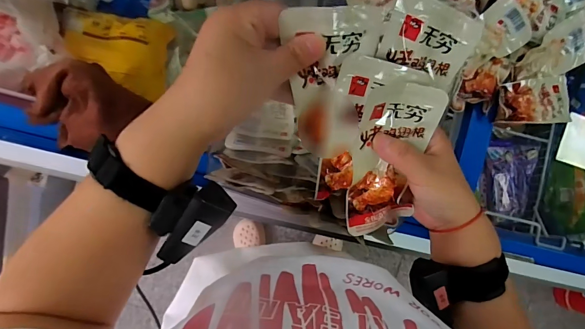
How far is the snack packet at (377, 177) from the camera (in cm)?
32.3
